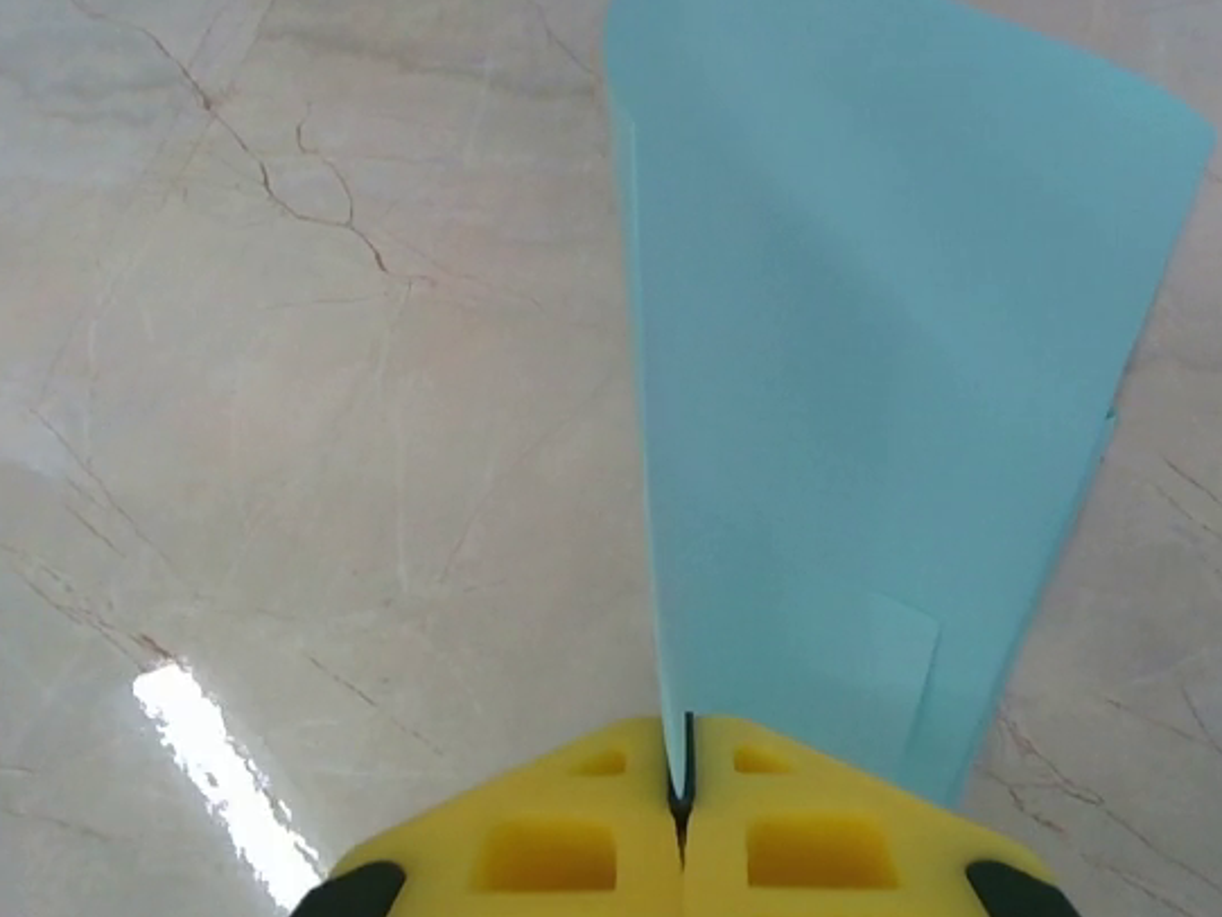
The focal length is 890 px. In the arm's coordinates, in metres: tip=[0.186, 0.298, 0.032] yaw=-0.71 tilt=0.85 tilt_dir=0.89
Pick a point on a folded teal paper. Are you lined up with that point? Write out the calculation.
Folded teal paper: pixel (861, 387)
Spot straight below the gripper: (690, 772)
Offset right in the picture ≈ 0.027 m
Offset up in the picture ≈ 0.052 m
Picture right, in the arm's axes = (cos(yaw), sin(yaw)) = (cos(-0.71), sin(-0.71)) = (0.758, -0.652)
Picture up, in the arm's axes = (-sin(yaw), cos(yaw)) = (0.652, 0.758)
Move = offset right * picture right + offset up * picture up = 0.027 * (0.758, -0.652) + 0.052 * (0.652, 0.758) = (0.054, 0.022) m
New position = tip + move = (0.186, 0.298) + (0.054, 0.022) = (0.240, 0.320) m
Distance to move = sqrt(0.054^2 + 0.022^2) = 0.058 m
Lined up (within 0.02 m)? 0.058 >= 0.02, so no
